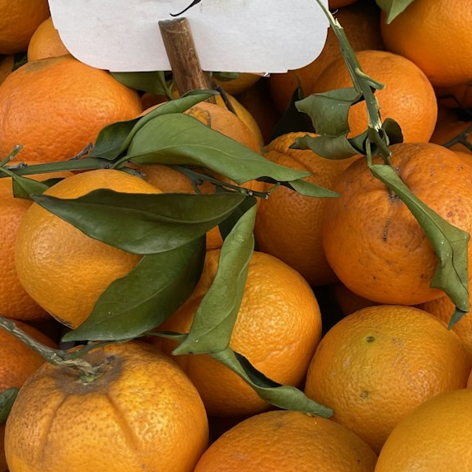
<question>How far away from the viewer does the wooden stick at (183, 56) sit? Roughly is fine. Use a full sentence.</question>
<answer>In camera coordinates, the wooden stick at (183, 56) has a depth of 60 centimetres.</answer>
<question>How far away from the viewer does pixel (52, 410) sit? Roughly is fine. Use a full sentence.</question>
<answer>In camera coordinates, pixel (52, 410) has a depth of 46 centimetres.</answer>
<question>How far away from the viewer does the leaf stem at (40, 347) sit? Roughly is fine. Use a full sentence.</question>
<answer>In camera coordinates, the leaf stem at (40, 347) has a depth of 47 centimetres.</answer>
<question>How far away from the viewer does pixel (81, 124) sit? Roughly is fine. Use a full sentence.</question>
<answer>In camera coordinates, pixel (81, 124) has a depth of 56 centimetres.</answer>
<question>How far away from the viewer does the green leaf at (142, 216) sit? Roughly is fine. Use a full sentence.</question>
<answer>In camera coordinates, the green leaf at (142, 216) has a depth of 49 centimetres.</answer>
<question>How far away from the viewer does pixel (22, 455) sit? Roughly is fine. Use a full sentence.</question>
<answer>In camera coordinates, pixel (22, 455) has a depth of 46 centimetres.</answer>
